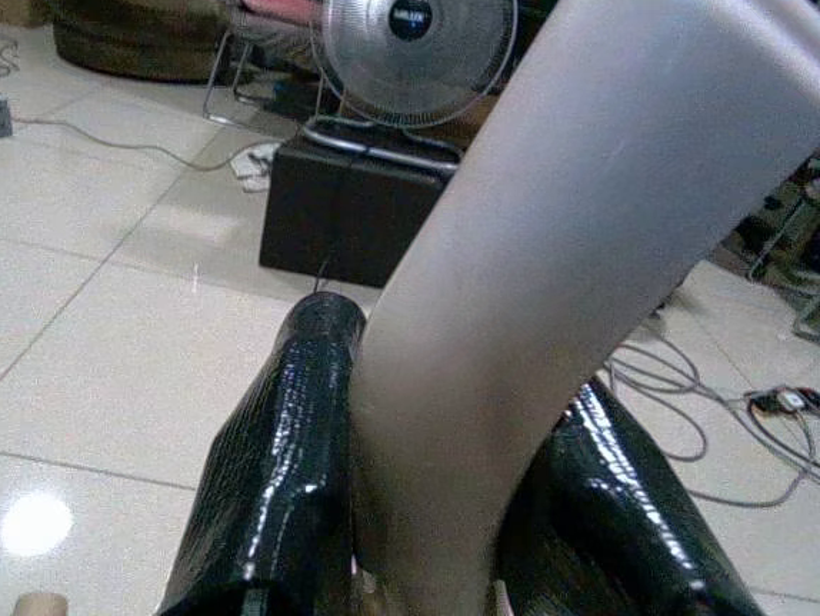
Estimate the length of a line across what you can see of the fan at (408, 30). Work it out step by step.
Real size ≈ 41.3 cm
Endpoints: (312, 30), (515, 30)
Size in pixels = 515 - 312 = 203 px
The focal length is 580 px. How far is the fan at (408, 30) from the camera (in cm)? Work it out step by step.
Depth = focal length * real size / size in pixels = 580 * 41.3 / 203 = 118.0 cm
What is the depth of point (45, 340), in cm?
95.6
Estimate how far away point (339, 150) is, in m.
1.21
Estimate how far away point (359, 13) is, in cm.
115.1
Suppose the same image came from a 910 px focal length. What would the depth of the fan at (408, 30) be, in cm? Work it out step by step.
Depth = focal length * real size / size in pixels = 910 * 41.3 / 203 = 185.1 cm
